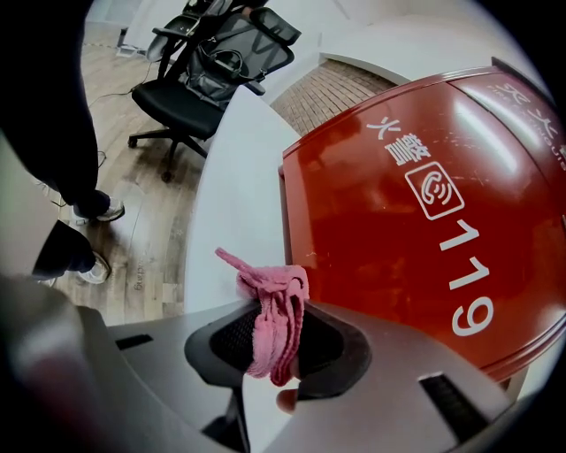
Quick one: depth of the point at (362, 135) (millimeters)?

121

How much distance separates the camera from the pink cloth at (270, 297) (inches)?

3.3

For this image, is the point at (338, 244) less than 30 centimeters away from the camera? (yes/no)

yes

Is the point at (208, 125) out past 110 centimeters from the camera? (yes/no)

no

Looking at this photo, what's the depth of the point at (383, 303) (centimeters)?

7.9

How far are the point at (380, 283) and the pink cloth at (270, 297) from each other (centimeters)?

8.4

